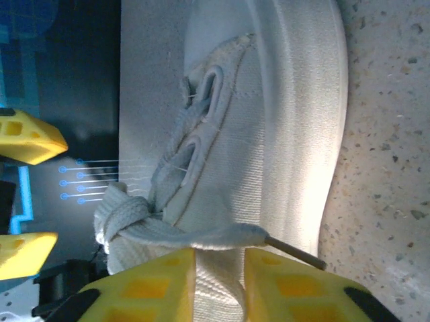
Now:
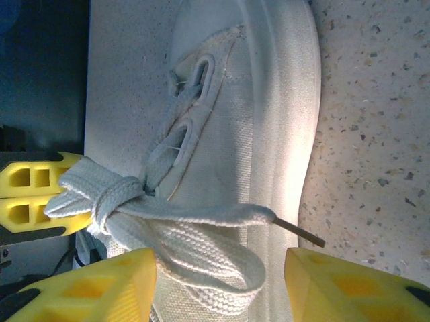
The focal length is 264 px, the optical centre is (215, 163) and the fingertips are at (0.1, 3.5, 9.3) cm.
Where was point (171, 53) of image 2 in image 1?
[184, 59]
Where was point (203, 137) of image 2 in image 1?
[210, 158]
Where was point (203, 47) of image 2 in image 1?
[211, 58]
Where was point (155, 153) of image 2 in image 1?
[163, 172]
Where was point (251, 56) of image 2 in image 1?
[262, 68]
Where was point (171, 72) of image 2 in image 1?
[185, 79]
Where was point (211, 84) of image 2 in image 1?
[219, 99]
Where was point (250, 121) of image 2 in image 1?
[261, 142]
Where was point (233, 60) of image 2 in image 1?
[243, 73]
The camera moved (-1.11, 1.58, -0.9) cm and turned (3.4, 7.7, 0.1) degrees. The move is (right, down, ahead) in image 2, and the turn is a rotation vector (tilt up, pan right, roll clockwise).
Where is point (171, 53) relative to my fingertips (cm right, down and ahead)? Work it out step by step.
Match in image 1: (184, 59)
Lens distortion: small
Corrected for the turn = (184, 59) rotated by (-3.4, -7.7, -0.1) degrees = (148, 74)
Shift in x = 148 - 171 = -23 px
Pixels from centre = 148 - 215 = -67 px
Depth = (focal length × move right - pixels from centre × move ahead) / shift = (264 × (-1.11) - (-67) × (-0.9)) / (-23) = (-293.04 - 60.3) / (-23) = -353.34 / (-23) = 15.4 cm
Right of the camera = (x - centre x) × depth / focal length = (171 - 215) × 15.4 / 264 = -2.6 cm
Down from the camera = (y - centre y) × depth / focal length = (53 - 163) × 15.4 / 264 = -6.4 cm
Offset = (right, down, depth) - fingertips = (-2.6, -6.4, 15.4) - (0.1, 3.5, 9.3) = (-2.7, -9.9, 6.1) cm
Would closing now pinch that exact spot? no
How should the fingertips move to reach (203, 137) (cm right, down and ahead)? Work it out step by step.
Match in image 1: (210, 158)
Lens distortion: small
Corrected for the turn = (210, 158) rotated by (-3.4, -7.7, -0.1) degrees = (174, 174)
Shift in y = 174 - 137 = 37 px
Pixels from centre = 174 - 163 = 11 px
Depth = (focal length × move down - pixels from centre × move ahead) / shift = (264 × 1.58 - 11 × (-0.9)) / 37 = (417.12 - (-9.9)) / 37 = 427.02 / 37 = 11.5 cm
Right of the camera = (x - centre x) × depth / focal length = (203 - 215) × 11.5 / 264 = -0.5 cm
Down from the camera = (y - centre y) × depth / focal length = (137 - 163) × 11.5 / 264 = -1.1 cm
Offset = (right, down, depth) - fingertips = (-0.5, -1.1, 11.5) - (0.1, 3.5, 9.3) = (-0.6, -4.6, 2.2) cm
Would closing now pinch that exact spot? no
